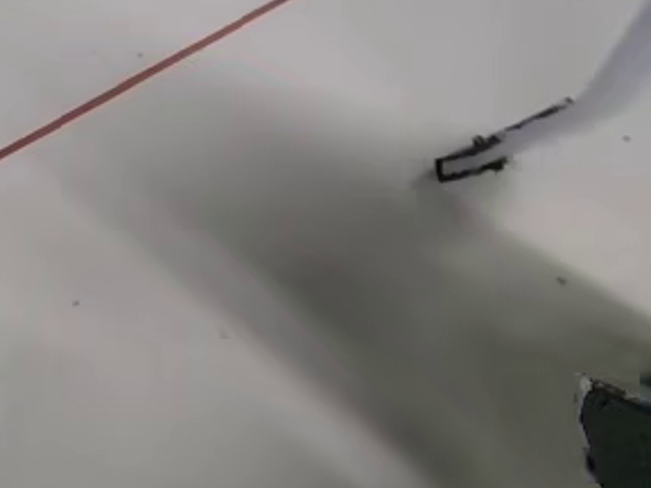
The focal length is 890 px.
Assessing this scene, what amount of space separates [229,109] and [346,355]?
0.226 ft

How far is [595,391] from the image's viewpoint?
10.4 centimetres

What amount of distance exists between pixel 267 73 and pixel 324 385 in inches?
3.41

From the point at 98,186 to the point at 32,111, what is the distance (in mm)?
28

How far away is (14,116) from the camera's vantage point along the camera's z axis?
185mm

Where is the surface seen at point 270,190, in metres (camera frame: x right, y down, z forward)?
(-0.011, -0.010, 0.178)

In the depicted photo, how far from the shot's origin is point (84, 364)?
0.141 m

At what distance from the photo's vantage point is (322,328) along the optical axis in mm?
155

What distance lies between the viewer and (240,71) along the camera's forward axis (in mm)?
205

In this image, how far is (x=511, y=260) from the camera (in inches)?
6.80

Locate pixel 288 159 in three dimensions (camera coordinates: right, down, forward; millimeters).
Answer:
(-8, -17, 185)

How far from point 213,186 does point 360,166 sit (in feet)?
0.101

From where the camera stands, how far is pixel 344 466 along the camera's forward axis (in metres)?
0.135

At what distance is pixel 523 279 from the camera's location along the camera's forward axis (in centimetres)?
17.0

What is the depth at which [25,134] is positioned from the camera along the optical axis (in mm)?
181

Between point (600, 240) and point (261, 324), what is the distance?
0.070 m

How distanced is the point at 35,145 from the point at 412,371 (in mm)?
89

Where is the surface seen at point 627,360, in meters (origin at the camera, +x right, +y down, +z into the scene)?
(0.051, 0.020, 0.159)
